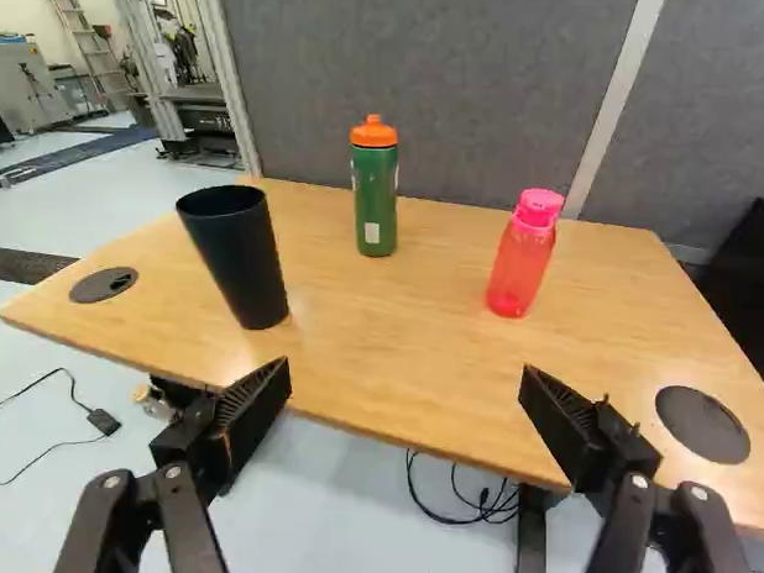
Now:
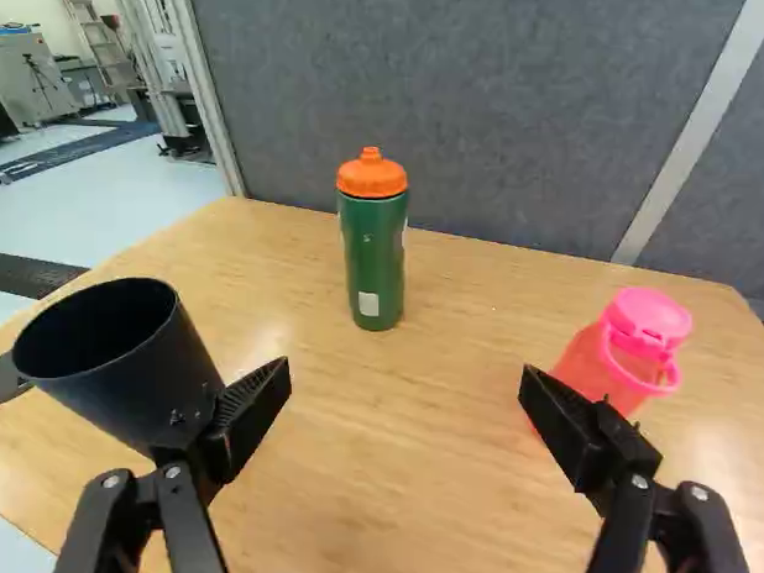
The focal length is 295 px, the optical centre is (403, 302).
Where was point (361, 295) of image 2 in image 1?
[366, 225]
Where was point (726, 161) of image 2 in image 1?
[635, 131]
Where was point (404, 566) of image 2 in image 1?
[401, 368]
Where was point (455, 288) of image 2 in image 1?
[435, 233]
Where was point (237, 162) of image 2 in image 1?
[256, 147]
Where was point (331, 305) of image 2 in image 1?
[341, 244]
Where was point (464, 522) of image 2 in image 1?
[439, 349]
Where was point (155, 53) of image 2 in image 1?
[153, 60]
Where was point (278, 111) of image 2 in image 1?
[292, 102]
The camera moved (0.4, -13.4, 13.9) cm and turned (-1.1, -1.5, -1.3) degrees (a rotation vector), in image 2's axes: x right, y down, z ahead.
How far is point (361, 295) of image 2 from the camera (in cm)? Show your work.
In image 1: (366, 225)
Lens distortion: small
Corrected for the turn = (366, 225) rotated by (1.1, 1.5, 1.3) degrees = (375, 218)
Parallax in y = 218 − 295 = -77 px
Pixels from centre = 218 − 302 = -84 px
Depth = (focal length × move down − pixels from centre × move ahead) / parallax = (295 × (-13.4) − (-84) × 13.9) / (-77) = (-3953 − (-1167.6)) / (-77) = -2785.4 / (-77) = 36.2 cm
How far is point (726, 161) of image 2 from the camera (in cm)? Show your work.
In image 1: (635, 131)
Lens distortion: too large to triangulate
Estimated depth ≈ 43.1 cm
